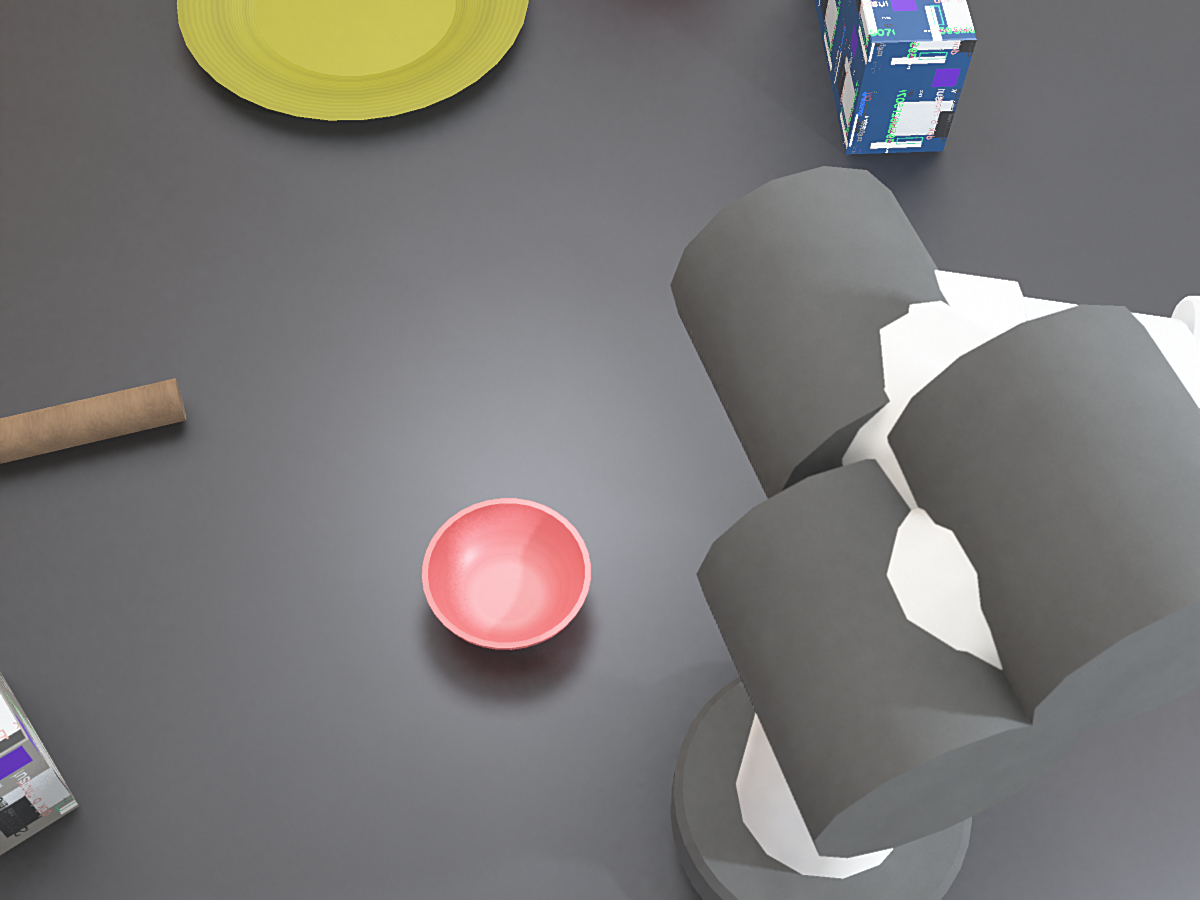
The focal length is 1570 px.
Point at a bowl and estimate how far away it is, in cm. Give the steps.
Pixel: (506, 573)
Edge pixels: (450, 629), (562, 517)
Size in pixels = √((562 − 450)² + (629 − 517)²) = 158 px
Physical size ≈ 8.4 cm
Distance from the camera = focal length × physical size / size in pixels = 1570 × 8.4 / 158 = 83.5 cm
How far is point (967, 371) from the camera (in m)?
0.568
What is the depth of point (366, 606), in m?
0.843
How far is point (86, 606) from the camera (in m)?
0.839
